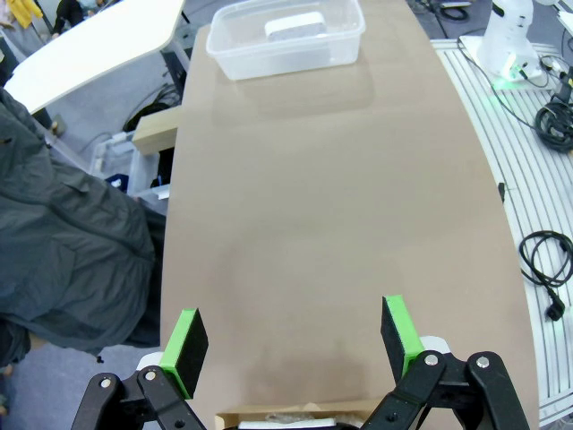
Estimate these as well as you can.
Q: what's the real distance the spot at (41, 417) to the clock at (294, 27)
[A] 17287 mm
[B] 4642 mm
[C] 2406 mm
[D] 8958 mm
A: [C]
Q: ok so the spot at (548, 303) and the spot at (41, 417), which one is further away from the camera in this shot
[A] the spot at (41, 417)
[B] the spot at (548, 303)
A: [A]
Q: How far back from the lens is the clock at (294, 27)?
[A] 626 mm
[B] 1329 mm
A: [A]
